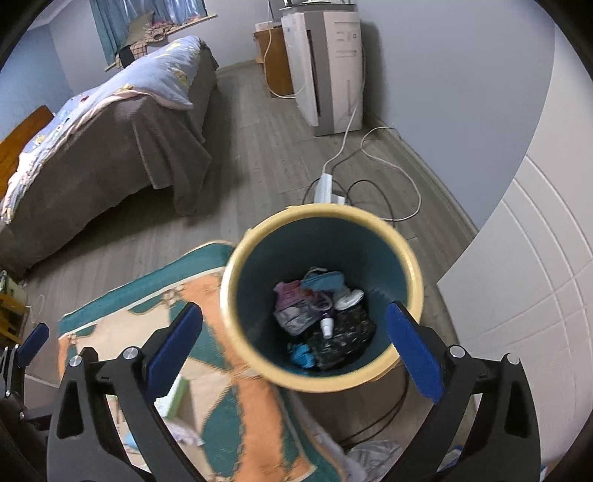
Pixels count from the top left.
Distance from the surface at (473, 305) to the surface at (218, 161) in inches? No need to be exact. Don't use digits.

Forty inches.

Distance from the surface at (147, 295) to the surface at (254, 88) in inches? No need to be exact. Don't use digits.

Sixty-nine inches.

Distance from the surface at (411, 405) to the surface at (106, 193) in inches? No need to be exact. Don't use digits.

Forty-five inches.

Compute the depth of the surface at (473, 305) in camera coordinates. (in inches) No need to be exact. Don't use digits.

Fourteen inches.

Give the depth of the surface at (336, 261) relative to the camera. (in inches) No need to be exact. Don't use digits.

Seventeen inches.

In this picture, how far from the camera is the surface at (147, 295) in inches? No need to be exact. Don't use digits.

Twelve inches.

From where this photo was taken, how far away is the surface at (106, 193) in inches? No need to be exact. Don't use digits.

Twenty-five inches.

